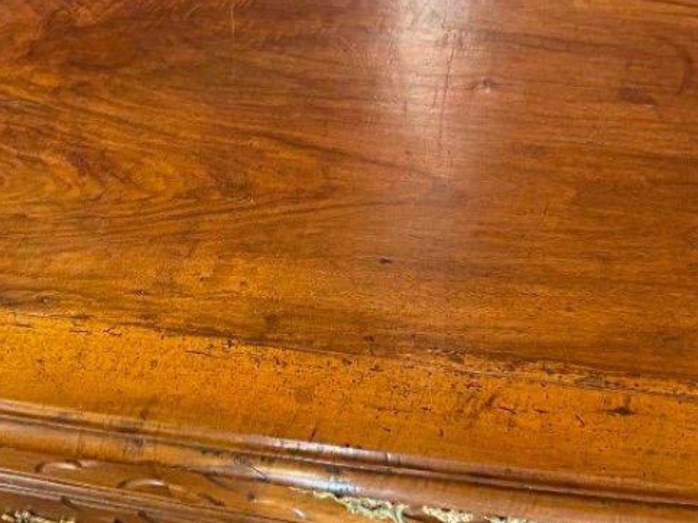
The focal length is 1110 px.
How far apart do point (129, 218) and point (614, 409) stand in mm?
411

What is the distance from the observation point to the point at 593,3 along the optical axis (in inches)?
38.6

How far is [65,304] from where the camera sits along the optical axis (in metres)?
0.86

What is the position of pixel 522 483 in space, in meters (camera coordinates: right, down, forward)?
(0.12, 0.15, 0.75)

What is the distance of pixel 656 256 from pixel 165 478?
1.45 feet

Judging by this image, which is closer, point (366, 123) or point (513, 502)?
point (513, 502)

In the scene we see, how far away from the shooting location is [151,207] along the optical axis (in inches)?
35.7

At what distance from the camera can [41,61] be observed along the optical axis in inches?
40.3

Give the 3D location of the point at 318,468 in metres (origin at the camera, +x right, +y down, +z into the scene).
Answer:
(-0.02, 0.14, 0.77)

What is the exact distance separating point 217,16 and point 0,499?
533 mm

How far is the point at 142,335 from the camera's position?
2.73 ft

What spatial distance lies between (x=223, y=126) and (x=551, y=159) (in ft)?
0.91

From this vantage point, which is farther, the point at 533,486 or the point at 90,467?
the point at 90,467

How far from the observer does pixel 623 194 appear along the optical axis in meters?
0.87

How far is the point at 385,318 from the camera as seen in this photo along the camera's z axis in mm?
820

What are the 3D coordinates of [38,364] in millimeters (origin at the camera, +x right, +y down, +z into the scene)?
(-235, 78, 827)

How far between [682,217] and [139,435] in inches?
17.1

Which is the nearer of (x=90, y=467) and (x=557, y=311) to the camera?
(x=557, y=311)

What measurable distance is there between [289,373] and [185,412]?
80 millimetres

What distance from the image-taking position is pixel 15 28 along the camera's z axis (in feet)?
3.45

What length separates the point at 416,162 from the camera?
0.91 meters

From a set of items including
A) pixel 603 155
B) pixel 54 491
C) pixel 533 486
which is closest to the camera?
pixel 533 486

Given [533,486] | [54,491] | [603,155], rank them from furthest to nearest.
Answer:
1. [54,491]
2. [603,155]
3. [533,486]
